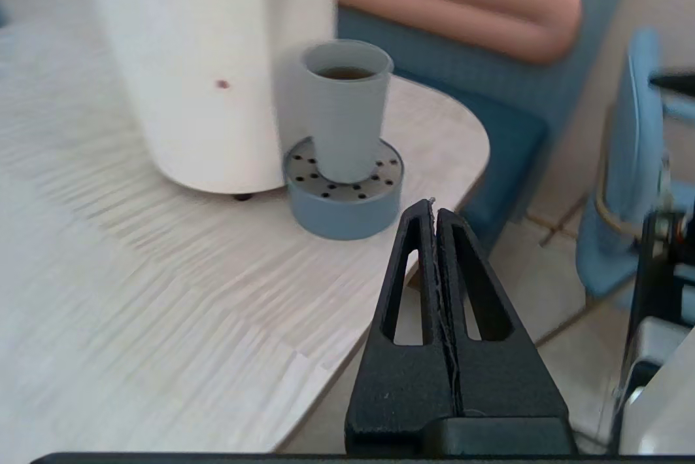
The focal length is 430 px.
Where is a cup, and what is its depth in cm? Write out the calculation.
Position in the image: (348, 67)
Edge pixels: (328, 178), (351, 40)
Span in the image = sqrt((351 - 328)^2 + (178 - 40)^2) = 140 px
Actual span ≈ 12.7 cm
Depth = focal length * actual span / span in the image = 430 * 12.7 / 140 = 39.0 cm
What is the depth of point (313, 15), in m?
0.382
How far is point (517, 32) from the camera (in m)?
1.151
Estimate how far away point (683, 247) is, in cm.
52.3
